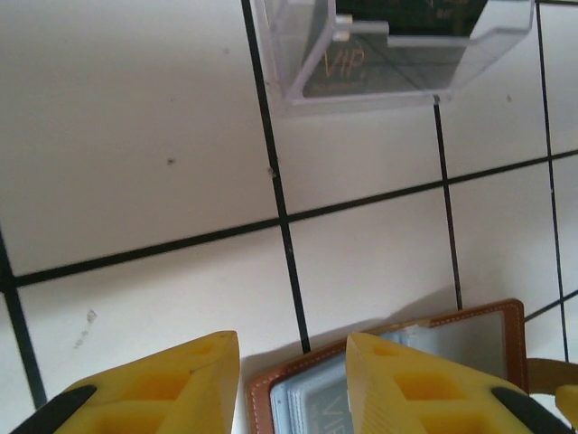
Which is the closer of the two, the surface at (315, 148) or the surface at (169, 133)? surface at (169, 133)
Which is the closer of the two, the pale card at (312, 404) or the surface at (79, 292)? surface at (79, 292)
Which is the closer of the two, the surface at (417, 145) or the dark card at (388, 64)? dark card at (388, 64)
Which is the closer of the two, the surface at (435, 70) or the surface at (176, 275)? surface at (176, 275)
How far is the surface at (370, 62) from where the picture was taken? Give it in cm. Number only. 13.9
